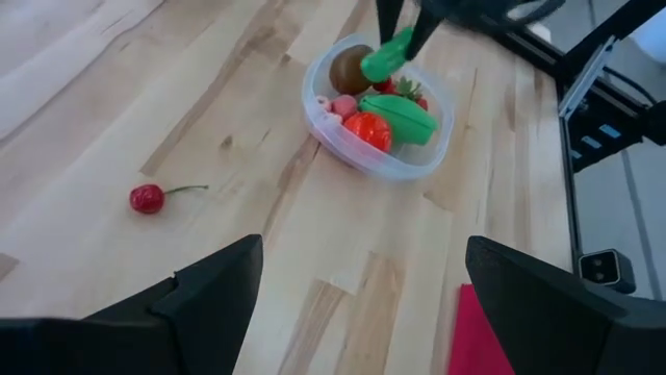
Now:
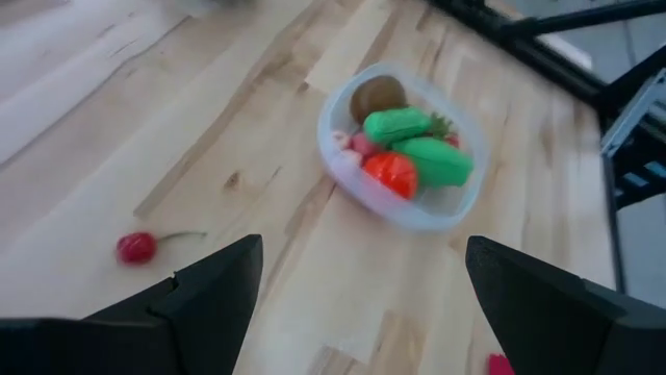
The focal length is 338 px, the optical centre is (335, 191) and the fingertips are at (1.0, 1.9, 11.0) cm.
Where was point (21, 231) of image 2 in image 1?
[41, 188]
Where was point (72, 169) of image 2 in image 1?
[80, 133]
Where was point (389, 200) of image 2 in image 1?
[368, 154]
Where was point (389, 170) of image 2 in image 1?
[367, 128]
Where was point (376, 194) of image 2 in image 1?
[356, 149]
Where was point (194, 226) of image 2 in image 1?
[196, 181]
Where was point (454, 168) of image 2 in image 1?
[424, 125]
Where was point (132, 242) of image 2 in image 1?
[143, 194]
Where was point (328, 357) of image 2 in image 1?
[321, 290]
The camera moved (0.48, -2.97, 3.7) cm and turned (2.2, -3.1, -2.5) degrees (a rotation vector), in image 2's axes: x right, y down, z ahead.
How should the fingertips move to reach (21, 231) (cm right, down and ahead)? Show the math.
In image 1: (41, 188)
Lens distortion: small
With the camera's turn undone = (41, 188) rotated by (-2.2, 3.1, 2.5) degrees = (72, 189)
Disparity in x = 72 - 21 = 51 px
Pixels from centre = 72 - 335 = -263 px
Depth = (focal length · move right - pixels from centre · move ahead) / disparity = (338 · 0.48 - (-263) · 3.7) / 51 = (162.24 - (-973.1)) / 51 = 1135.34 / 51 = 22.3 cm
Right of the camera ≈ -21.0 cm
Down from the camera ≈ 2.7 cm
From the fingertips = (right, down, depth) - fingertips = (-21.0, 2.7, 22.3) - (1.0, 1.9, 11.0) = (-22.0, 0.8, 11.3) cm
Between the fingers? no
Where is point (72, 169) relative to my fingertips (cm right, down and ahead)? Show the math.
In image 1: (80, 133)
Lens distortion: small
With the camera's turn undone = (80, 133) rotated by (-2.2, 3.1, 2.5) degrees = (111, 138)
Disparity in x = 111 - 72 = 39 px
Pixels from centre = 111 - 335 = -224 px
Depth = (focal length · move right - pixels from centre · move ahead) / disparity = (338 · 0.48 - (-224) · 3.7) / 39 = (162.24 - (-828.8)) / 39 = 991.04 / 39 = 25.4 cm
Right of the camera ≈ -20.1 cm
Down from the camera ≈ -1.7 cm
From the fingertips = (right, down, depth) - fingertips = (-20.1, -1.7, 25.4) - (1.0, 1.9, 11.0) = (-21.1, -3.6, 14.4) cm
Between the fingers? no
